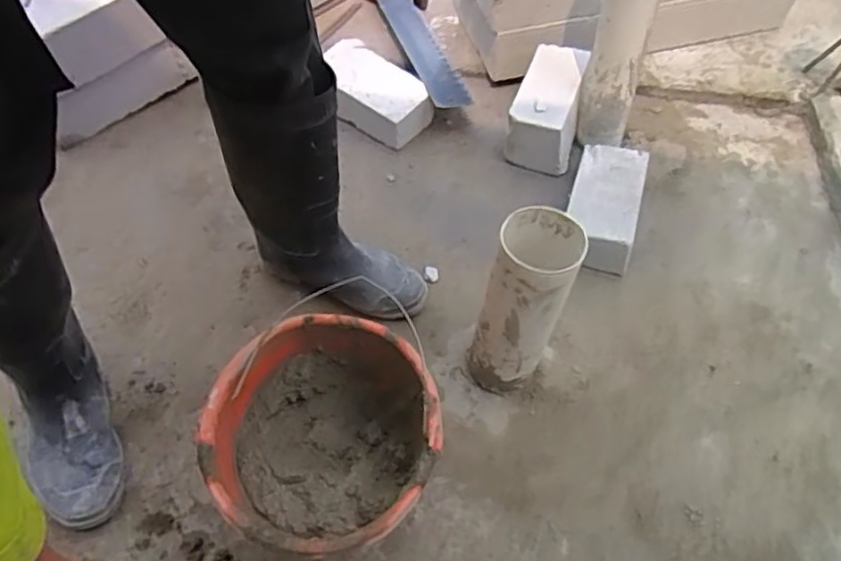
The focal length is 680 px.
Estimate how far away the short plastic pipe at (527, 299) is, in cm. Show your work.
Endpoints: (554, 207), (492, 392)
True size ≈ 22.9 cm
Size in pixels = √((554 − 492)² + (392 − 207)²) = 195 px
Distance from the camera = focal length × true size ÷ size in pixels = 680 × 22.9 ÷ 195 = 79.9 cm
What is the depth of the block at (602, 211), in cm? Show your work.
Endpoints: (615, 146), (591, 269)
True size ≈ 19.0 cm
Size in pixels = √((615 − 591)² + (269 − 146)²) = 125 px
Distance from the camera = focal length × true size ÷ size in pixels = 680 × 19.0 ÷ 125 = 103.4 cm
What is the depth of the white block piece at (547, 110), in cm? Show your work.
Endpoints: (556, 45), (533, 171)
True size ≈ 21.3 cm
Size in pixels = √((556 − 533)² + (171 − 45)²) = 128 px
Distance from the camera = focal length × true size ÷ size in pixels = 680 × 21.3 ÷ 128 = 113.2 cm
